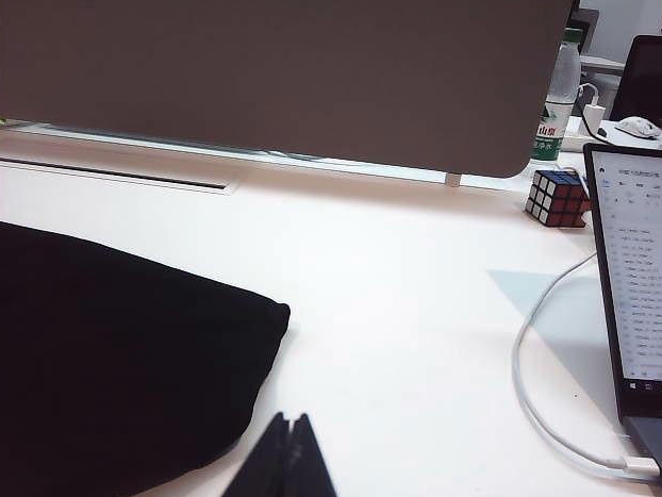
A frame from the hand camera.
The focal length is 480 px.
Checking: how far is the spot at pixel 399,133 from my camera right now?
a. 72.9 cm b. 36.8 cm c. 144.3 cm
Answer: a
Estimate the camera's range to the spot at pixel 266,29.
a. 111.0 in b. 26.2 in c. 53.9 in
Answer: b
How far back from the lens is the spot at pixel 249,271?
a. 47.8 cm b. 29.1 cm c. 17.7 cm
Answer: a
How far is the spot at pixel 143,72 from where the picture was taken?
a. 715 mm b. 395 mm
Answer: a
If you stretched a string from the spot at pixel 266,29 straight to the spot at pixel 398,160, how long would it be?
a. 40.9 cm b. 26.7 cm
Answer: b
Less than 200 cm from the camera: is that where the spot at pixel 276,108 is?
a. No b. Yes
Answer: b
